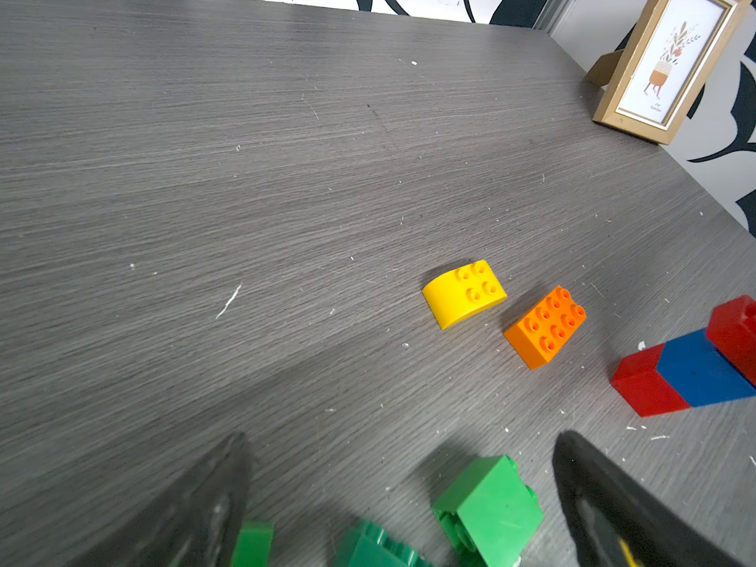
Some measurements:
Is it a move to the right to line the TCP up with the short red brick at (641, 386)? Yes.
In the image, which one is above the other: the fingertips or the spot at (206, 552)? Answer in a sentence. The fingertips appear above the spot at (206, 552) in the image.
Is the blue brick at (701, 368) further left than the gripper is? No.
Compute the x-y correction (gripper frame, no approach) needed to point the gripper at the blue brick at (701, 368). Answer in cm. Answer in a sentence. The sideways and vertical offset from the gripper's axis to the blue brick at (701, 368) is 19.4 cm to the right and 5.4 cm down.
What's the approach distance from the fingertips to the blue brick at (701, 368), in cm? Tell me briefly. 9.1 cm or so.
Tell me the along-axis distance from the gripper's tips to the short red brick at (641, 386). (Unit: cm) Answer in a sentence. The short red brick at (641, 386) is 11.2 cm ahead.
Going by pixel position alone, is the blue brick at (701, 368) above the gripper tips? Yes.
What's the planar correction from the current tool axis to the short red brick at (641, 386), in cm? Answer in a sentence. Aligning the claw with the short red brick at (641, 386) in the end effector's frame takes 18.2 cm to the right and 8.9 cm down.
